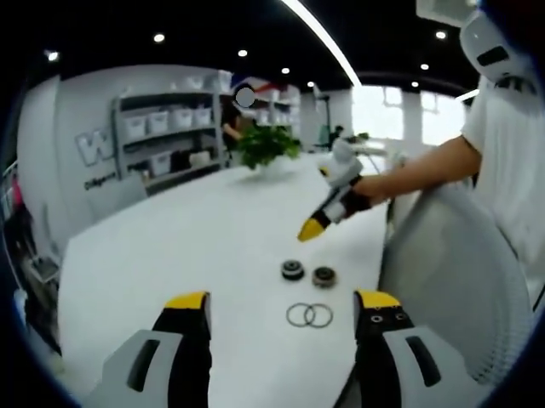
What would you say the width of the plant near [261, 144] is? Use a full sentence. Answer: The width of the plant near [261, 144] is 28.2 cm.
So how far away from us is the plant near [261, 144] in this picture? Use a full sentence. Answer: The plant near [261, 144] is at a depth of 87.1 cm.
